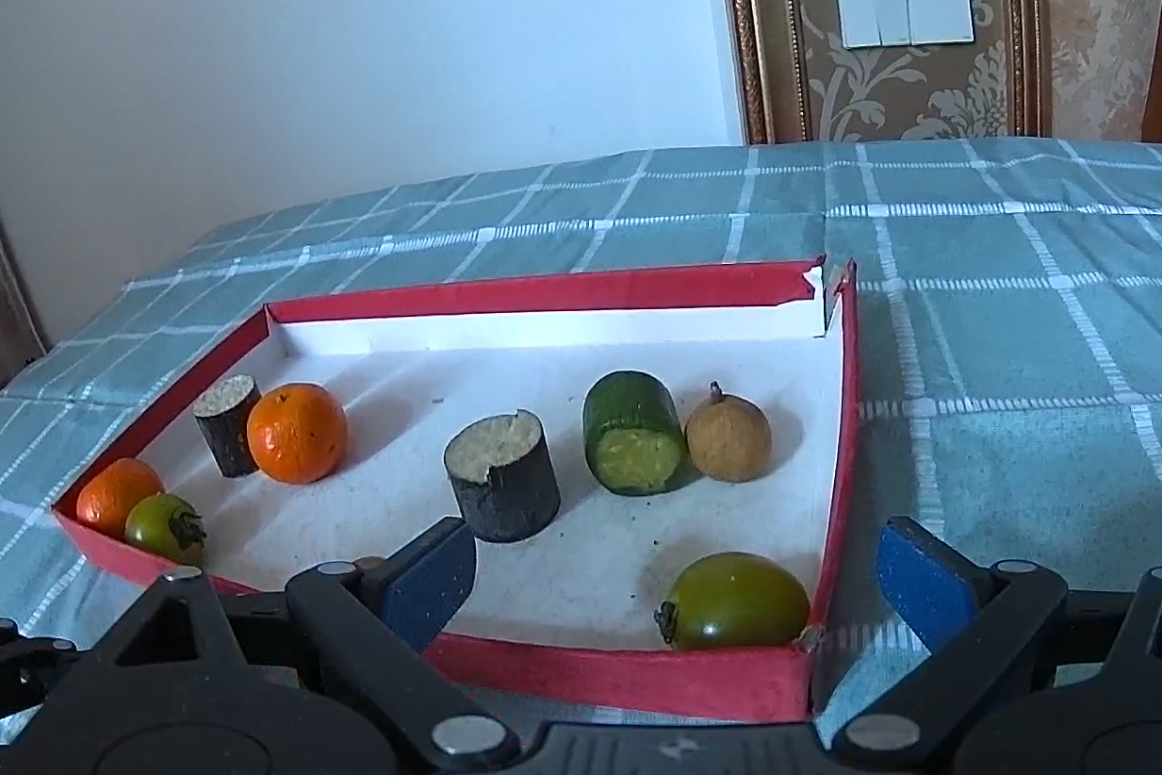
**If I poke the left side of the dark cut cylinder at (498, 464), as seen in the image, does it move closer to the green tomato at (163, 523)?**
no

**If the green tomato at (163, 523) and the dark cut cylinder at (498, 464) swapped places, would the green tomato at (163, 523) end up farther right in the picture?**
yes

